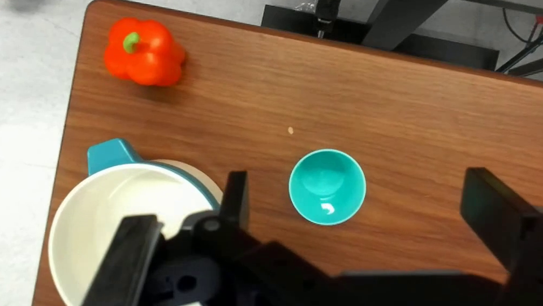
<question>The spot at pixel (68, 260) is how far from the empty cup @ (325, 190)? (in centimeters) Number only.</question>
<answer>19.9</answer>
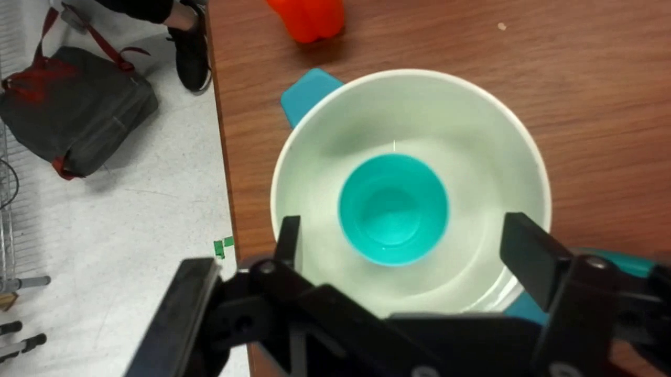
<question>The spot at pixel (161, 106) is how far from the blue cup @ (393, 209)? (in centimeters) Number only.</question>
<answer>104.3</answer>
